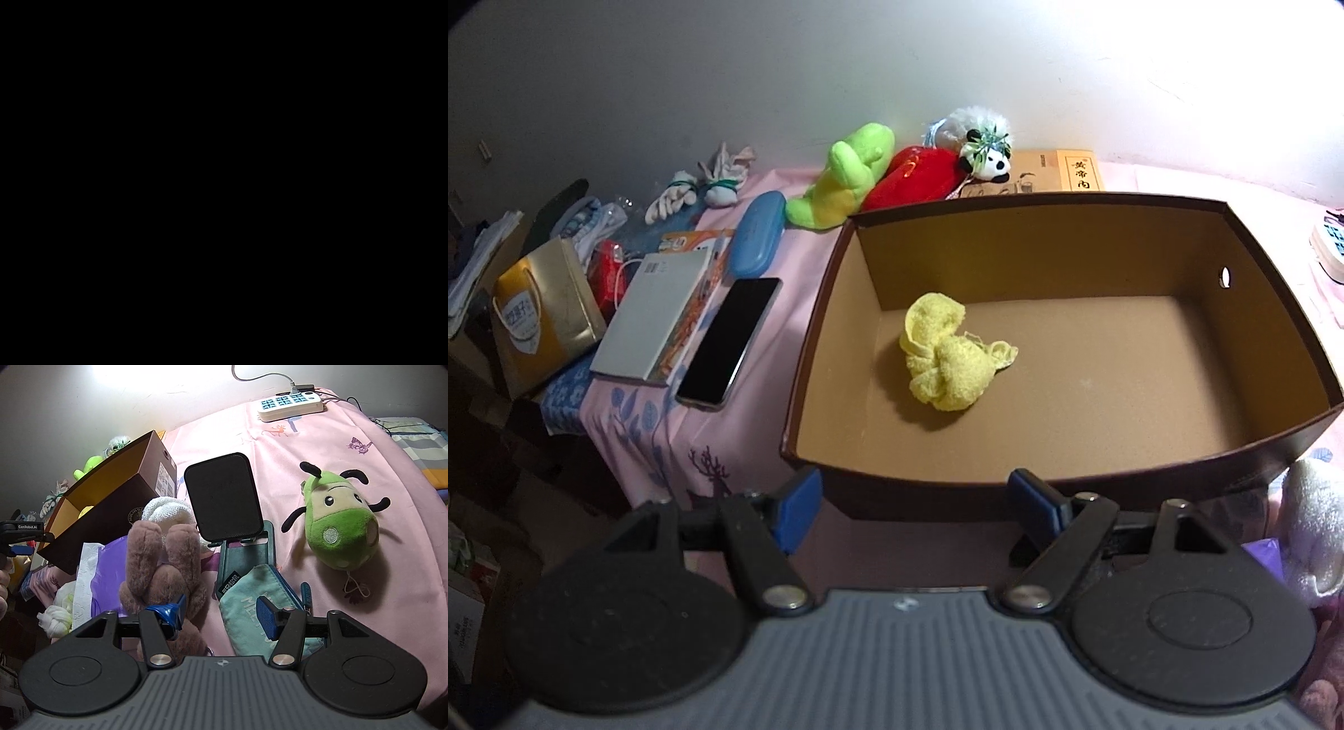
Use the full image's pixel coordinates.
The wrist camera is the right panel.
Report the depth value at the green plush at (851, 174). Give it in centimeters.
Around 46.1 centimeters
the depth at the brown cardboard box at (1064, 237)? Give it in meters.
Around 0.315 meters
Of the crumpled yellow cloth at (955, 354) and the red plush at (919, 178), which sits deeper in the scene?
The red plush
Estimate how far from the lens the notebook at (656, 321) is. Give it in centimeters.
Around 48.8 centimeters
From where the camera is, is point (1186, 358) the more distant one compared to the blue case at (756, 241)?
No
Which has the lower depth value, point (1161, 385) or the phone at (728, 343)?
Point (1161, 385)
